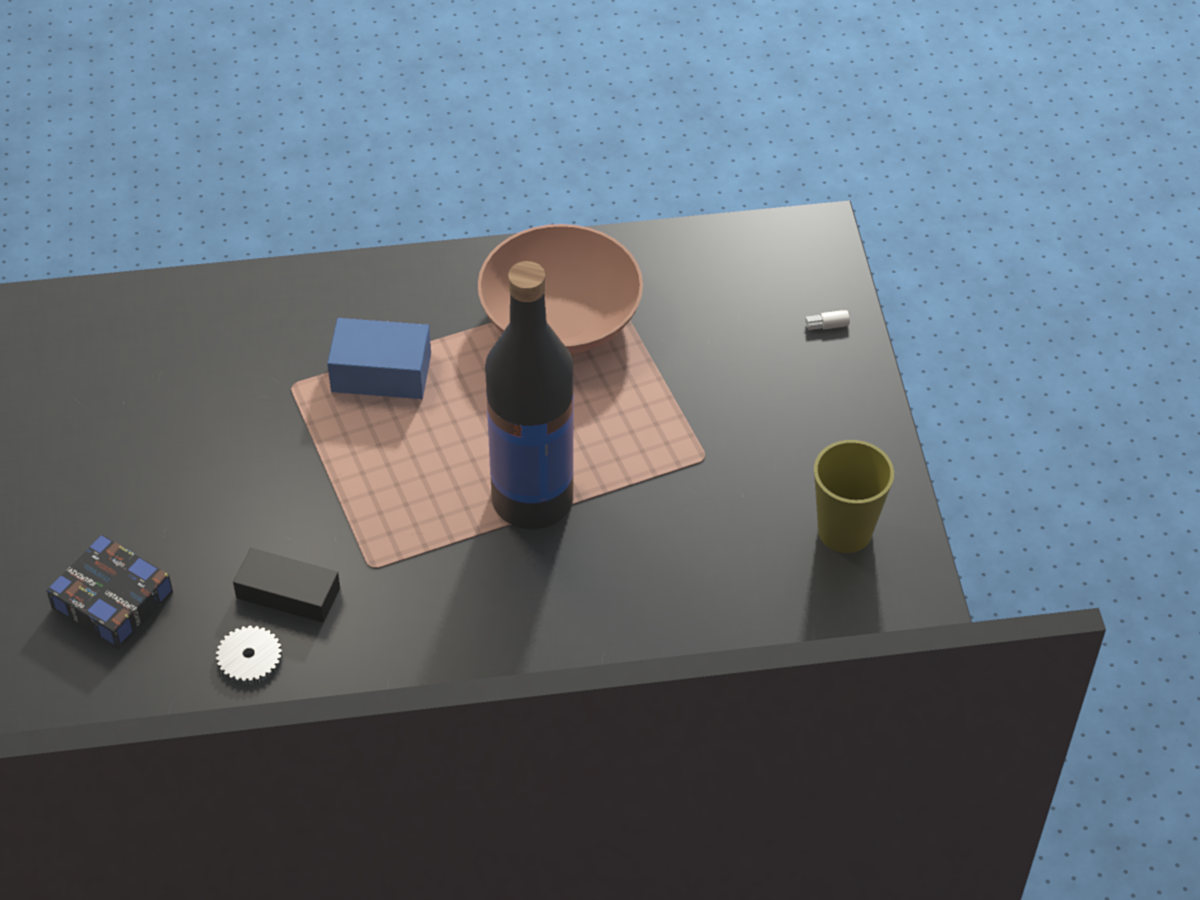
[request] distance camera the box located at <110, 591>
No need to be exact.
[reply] 206 cm
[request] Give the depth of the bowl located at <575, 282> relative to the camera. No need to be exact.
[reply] 232 cm
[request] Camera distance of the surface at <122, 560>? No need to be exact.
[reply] 208 cm
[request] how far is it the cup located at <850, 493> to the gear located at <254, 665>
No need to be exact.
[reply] 56 cm
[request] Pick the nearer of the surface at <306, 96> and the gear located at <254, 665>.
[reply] The gear located at <254, 665>
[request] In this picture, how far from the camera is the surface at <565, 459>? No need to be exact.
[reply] 208 cm
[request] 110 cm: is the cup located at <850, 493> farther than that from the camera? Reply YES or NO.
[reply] YES
